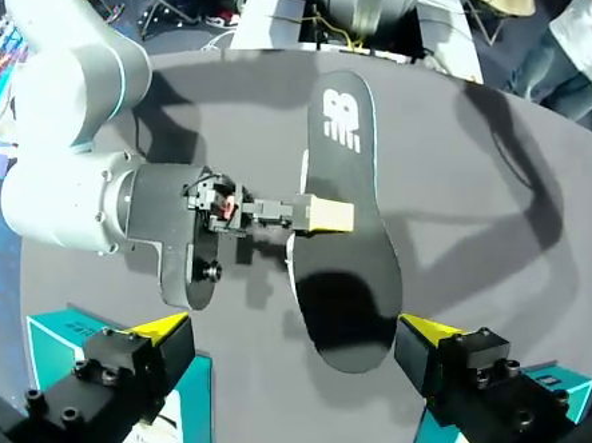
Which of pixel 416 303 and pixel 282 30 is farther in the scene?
pixel 282 30

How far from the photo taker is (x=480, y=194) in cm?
44.7

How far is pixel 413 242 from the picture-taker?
44.8 cm

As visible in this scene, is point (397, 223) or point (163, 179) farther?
point (397, 223)

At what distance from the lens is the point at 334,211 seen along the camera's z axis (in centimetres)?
21.7

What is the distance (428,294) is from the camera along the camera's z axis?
17.17 inches

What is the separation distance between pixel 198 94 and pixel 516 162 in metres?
0.670

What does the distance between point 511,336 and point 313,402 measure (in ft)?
1.345

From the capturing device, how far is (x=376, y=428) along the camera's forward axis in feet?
1.348

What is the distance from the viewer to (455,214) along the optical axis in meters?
0.448

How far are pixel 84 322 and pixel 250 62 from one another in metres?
0.633

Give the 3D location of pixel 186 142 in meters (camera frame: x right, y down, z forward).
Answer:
(-0.208, -0.149, 0.493)

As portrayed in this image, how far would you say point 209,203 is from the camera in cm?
16.8

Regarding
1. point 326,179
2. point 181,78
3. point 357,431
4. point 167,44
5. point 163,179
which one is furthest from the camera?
point 167,44

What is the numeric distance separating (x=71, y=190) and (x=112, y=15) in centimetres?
246.6

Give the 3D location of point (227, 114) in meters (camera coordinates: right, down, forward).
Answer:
(-0.129, -0.201, 0.494)

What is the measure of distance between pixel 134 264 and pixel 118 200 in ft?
1.100

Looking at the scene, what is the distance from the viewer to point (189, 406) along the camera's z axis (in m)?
0.336

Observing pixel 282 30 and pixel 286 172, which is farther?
pixel 282 30

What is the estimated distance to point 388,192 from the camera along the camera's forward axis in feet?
1.508

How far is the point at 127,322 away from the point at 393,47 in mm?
1120

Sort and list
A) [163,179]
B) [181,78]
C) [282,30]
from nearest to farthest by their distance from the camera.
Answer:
[163,179] < [181,78] < [282,30]

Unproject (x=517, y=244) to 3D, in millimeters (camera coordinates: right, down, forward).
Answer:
(436, 48, 431)
